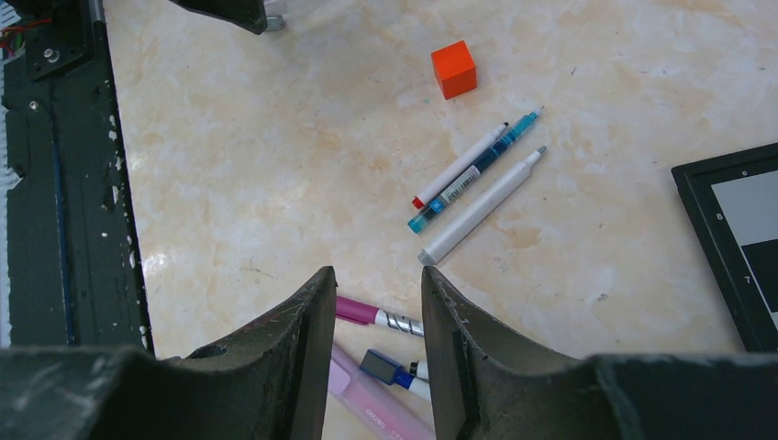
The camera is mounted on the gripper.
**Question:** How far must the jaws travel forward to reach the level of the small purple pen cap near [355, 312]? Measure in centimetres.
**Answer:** 4.2

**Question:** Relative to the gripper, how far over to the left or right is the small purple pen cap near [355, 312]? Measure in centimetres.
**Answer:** 1.8 left

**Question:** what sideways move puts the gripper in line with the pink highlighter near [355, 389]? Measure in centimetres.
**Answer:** 1.6 left

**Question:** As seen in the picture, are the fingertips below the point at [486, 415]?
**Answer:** no

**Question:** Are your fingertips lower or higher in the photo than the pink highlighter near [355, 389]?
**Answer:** higher

